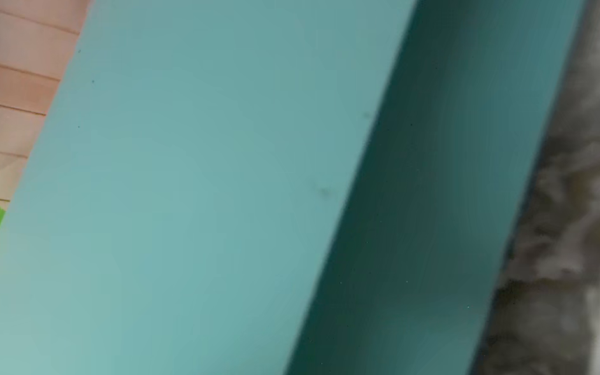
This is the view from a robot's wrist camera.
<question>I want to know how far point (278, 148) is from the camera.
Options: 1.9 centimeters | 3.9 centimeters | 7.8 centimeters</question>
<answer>7.8 centimeters</answer>
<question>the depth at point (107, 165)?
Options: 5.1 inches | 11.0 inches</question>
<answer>5.1 inches</answer>
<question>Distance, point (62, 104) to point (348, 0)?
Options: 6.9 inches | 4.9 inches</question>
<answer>6.9 inches</answer>
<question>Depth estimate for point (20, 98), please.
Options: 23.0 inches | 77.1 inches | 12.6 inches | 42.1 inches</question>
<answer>23.0 inches</answer>
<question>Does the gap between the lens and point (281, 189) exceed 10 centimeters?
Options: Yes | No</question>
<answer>No</answer>
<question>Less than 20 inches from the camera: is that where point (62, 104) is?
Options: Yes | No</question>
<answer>Yes</answer>
